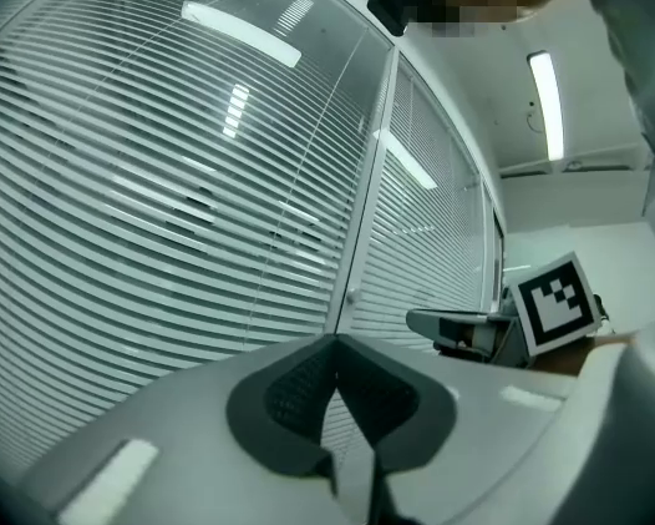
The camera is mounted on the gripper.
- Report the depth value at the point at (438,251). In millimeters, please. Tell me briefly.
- Around 645 mm.
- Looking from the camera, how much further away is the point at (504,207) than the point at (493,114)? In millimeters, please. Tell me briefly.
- Approximately 533 mm.
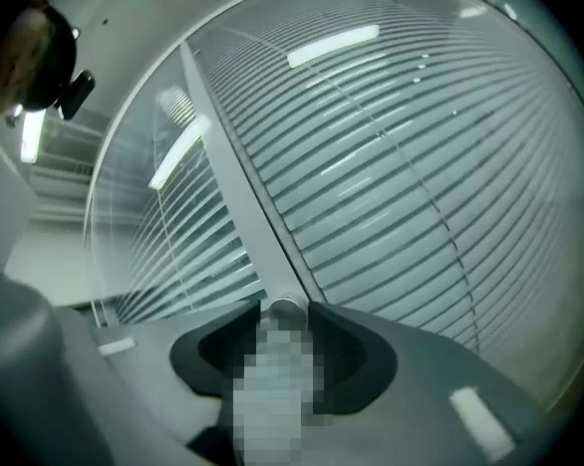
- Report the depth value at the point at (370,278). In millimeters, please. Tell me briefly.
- Around 129 mm.
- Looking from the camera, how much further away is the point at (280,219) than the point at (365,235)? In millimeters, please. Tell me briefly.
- Approximately 26 mm.
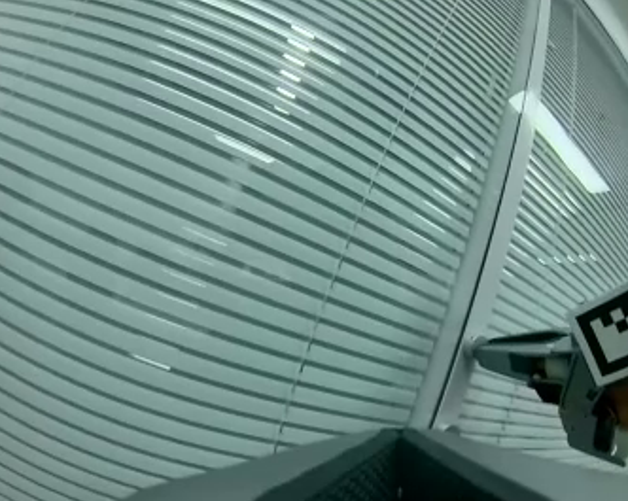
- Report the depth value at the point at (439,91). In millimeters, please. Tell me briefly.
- Around 353 mm.
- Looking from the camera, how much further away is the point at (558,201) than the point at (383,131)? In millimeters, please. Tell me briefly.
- Approximately 58 mm.
